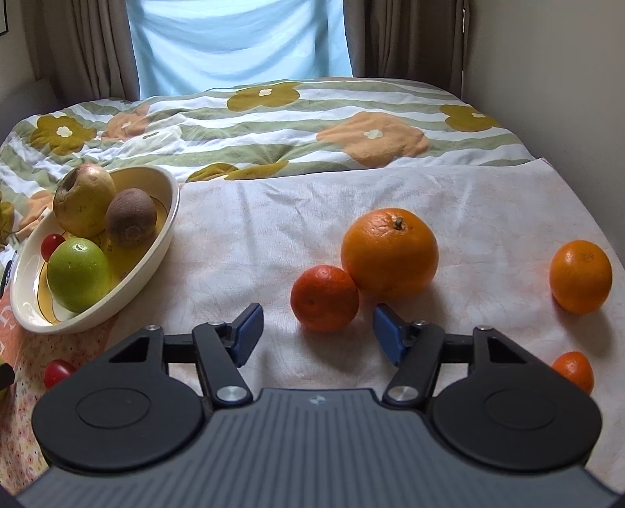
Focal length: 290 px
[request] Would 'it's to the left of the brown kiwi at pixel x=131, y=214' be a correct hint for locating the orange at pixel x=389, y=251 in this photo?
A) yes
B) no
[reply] B) no
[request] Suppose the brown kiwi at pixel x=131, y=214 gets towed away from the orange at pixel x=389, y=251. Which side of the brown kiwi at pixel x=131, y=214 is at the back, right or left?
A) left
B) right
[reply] B) right
